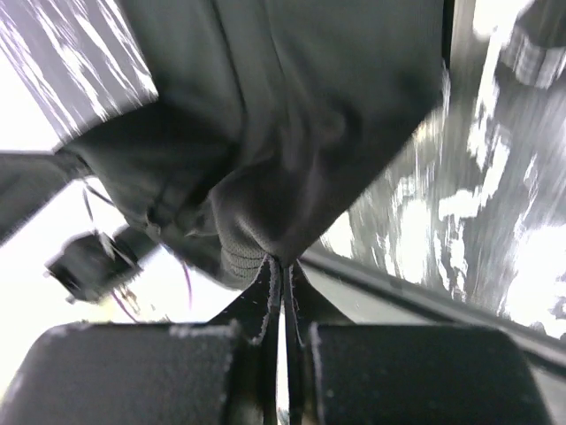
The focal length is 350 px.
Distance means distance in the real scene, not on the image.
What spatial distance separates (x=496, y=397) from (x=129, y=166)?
261 millimetres

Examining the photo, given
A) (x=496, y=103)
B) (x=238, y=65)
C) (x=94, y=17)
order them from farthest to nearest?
(x=94, y=17) → (x=238, y=65) → (x=496, y=103)

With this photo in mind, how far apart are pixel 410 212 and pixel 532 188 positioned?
6.9 cm

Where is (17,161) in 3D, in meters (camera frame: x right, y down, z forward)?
(-0.171, -0.035, 0.217)

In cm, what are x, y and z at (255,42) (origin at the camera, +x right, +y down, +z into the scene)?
(-2.0, -10.9, 21.6)

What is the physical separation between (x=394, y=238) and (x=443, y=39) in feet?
0.433

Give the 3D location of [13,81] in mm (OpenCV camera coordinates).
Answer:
(-450, -223, 565)

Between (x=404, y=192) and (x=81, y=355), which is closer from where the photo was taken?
(x=81, y=355)

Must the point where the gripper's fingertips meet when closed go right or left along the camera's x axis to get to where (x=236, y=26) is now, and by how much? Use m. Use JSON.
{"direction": "left", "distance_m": 0.030}

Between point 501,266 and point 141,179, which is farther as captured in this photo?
point 141,179

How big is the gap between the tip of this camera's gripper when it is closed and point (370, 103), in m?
0.104

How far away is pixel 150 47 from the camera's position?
0.285m

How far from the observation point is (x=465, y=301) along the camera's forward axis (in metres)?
0.238

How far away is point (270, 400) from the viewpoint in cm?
6.2

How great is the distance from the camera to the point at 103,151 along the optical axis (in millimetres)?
236

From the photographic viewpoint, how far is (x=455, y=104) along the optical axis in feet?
0.540

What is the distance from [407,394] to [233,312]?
0.196ft

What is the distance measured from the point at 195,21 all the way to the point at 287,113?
3.60 inches

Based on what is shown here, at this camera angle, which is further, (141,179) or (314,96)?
(141,179)

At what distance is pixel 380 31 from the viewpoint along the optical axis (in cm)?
16.4

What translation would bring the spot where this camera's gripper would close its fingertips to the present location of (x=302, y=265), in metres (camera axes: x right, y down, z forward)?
(0.018, 0.029, 0.197)

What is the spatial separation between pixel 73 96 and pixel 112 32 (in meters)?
0.191

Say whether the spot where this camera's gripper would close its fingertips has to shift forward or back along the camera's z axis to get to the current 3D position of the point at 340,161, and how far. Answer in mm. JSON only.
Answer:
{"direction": "forward", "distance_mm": 57}

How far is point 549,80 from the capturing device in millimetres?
137

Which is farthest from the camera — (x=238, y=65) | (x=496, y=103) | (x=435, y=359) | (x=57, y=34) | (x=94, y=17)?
(x=57, y=34)

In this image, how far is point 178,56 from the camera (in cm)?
27.1

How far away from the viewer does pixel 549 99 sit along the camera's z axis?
0.460ft
